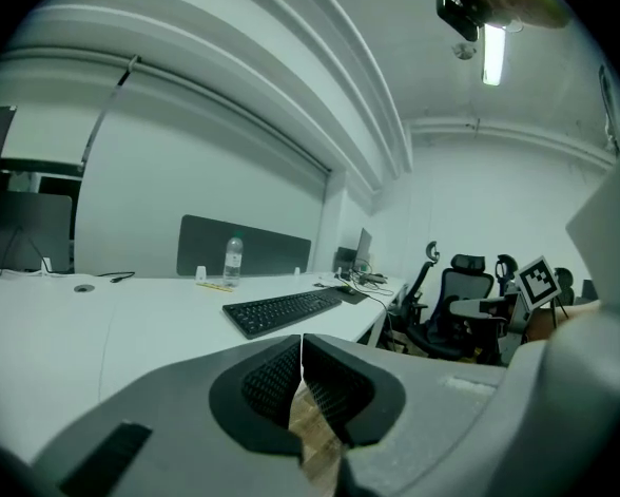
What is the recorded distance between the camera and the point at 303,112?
952 millimetres

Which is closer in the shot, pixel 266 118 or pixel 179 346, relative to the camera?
pixel 179 346

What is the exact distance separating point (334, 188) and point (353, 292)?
1.134 meters

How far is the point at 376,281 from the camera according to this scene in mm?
1336

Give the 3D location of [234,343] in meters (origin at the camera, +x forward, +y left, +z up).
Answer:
(0.272, 0.151, -0.192)

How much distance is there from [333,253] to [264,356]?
4.746 ft

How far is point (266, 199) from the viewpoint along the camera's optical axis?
108.4cm

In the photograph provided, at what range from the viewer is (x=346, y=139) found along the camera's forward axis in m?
1.323

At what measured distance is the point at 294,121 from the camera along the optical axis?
37.16 inches

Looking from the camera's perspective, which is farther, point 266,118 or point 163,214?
point 266,118

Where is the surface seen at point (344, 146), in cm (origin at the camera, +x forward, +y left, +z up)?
(141.6, -34.6, 101.8)

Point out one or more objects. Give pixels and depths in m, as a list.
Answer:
- keyboard (288, 309): 0.448 m

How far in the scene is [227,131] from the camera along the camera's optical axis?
0.773m

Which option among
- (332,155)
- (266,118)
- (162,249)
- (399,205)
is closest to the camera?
(162,249)

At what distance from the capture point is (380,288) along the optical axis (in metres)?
1.090

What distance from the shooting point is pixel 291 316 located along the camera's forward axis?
414 millimetres

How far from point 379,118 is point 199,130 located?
2034 mm

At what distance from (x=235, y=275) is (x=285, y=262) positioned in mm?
384
